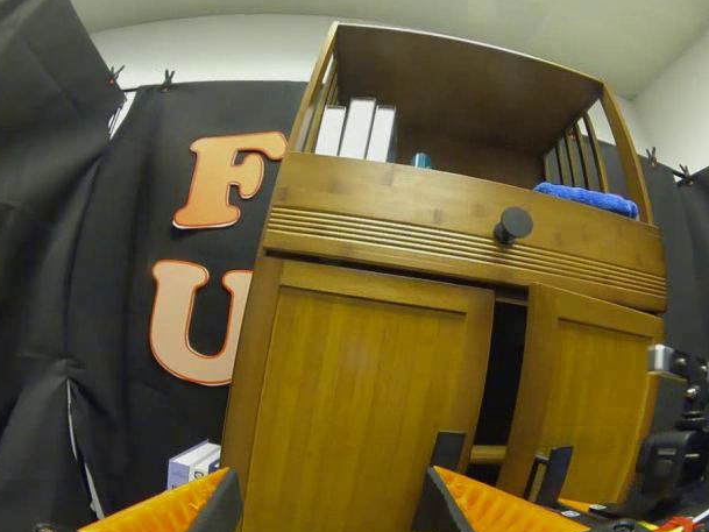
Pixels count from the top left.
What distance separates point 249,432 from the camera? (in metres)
0.343 metres
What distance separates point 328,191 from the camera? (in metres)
0.424 metres
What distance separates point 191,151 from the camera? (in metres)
0.865 metres
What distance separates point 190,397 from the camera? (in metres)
0.753 metres
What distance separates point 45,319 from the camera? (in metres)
0.655 metres
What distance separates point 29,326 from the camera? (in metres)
0.608 metres
